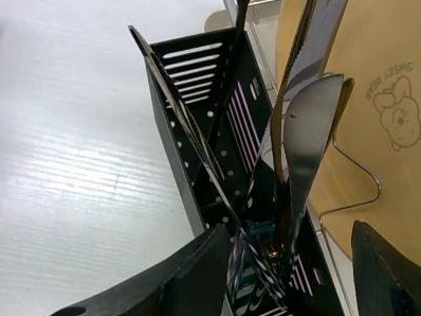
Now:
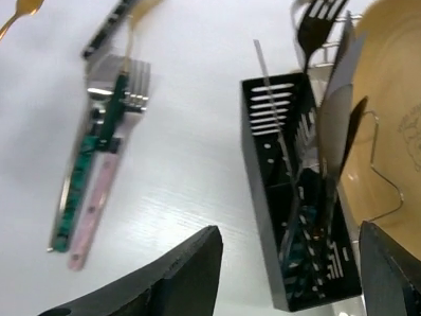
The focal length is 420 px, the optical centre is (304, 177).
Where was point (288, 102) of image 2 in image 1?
[215, 65]
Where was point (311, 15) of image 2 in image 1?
out of view
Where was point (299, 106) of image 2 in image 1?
[234, 72]
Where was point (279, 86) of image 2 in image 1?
[203, 48]
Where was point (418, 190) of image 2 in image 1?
[398, 175]
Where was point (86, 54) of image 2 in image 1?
out of view
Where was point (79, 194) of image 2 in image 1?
out of view
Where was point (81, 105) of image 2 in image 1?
out of view
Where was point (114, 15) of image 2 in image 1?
out of view
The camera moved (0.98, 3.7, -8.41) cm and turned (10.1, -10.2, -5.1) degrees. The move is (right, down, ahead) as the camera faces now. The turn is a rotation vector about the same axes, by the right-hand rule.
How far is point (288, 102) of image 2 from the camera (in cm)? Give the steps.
Match in image 1: (215, 65)
Lens distortion: small
Corrected for the turn = (215, 65) rotated by (-10.1, 10.2, 5.1) degrees = (299, 139)
Parallax in y = 139 − 102 = 37 px
Pixels from centre = 139 − 177 = -38 px
Depth = (focal length × move down − pixels from centre × move ahead) / parallax = (420 × 3.7 − (-38) × (-8.41)) / 37 = (1554 − 319.58) / 37 = 1234.42 / 37 = 33.4 cm
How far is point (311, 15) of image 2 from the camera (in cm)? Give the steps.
Match in image 1: out of view, so can't triangulate
Depth ≈ 26.4 cm
